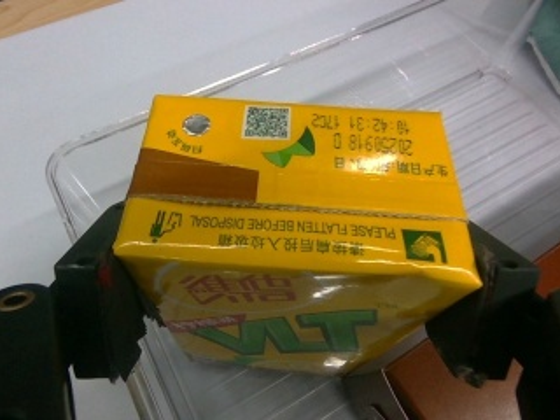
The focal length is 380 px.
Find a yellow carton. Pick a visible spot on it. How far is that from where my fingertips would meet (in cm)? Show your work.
Where the fingertips would meet: pixel (275, 217), depth ≈ 11.2 cm
Yellow carton: pixel (294, 251), depth ≈ 7.0 cm
Ahead = object depth - fingertip depth = 7.0 - 11.2 = -4.2 cm
Right of the fingertips ≈ 0.0 cm
Down from the fingertips ≈ 0.6 cm
Straight-line distance = sqrt(ahead^2 + right^2 + down^2) = sqrt((-4.2)^2 + 0.0^2 + 0.6^2) = 4.2 cm
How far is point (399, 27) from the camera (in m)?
0.263
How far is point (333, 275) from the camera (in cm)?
7.0
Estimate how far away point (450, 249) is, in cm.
7.0
